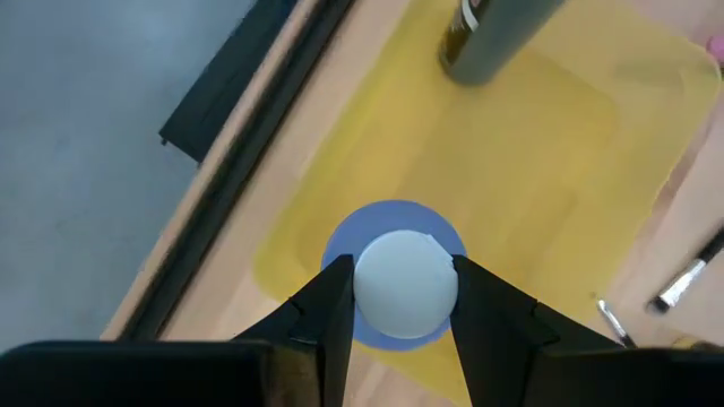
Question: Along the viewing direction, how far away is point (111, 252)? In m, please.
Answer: approximately 1.114 m

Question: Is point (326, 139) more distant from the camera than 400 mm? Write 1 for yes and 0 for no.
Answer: 0

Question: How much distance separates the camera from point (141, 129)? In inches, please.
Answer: approximately 44.5 in

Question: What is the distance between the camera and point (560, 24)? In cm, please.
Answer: approximately 28.1 cm

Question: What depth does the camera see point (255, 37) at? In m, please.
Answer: approximately 0.649 m

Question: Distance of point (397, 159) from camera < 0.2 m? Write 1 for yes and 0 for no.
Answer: 0

